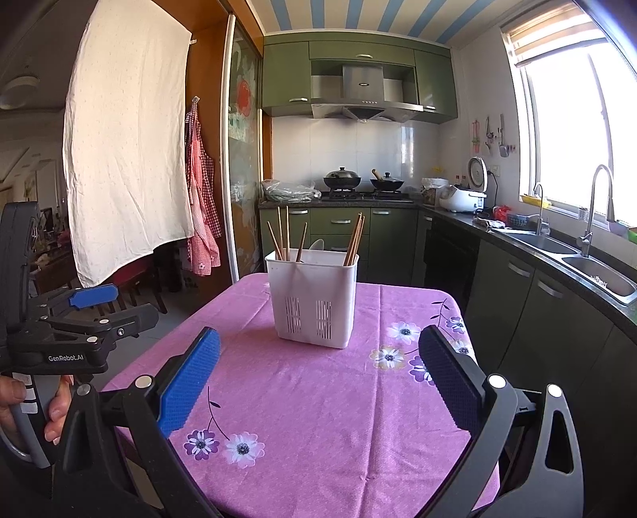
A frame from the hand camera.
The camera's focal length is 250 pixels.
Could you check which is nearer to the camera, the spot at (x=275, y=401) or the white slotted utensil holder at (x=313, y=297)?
The spot at (x=275, y=401)
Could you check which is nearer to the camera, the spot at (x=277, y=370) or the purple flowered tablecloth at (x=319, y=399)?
The purple flowered tablecloth at (x=319, y=399)
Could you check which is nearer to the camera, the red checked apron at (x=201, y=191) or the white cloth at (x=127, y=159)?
The white cloth
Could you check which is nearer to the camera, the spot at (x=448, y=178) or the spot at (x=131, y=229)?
The spot at (x=131, y=229)
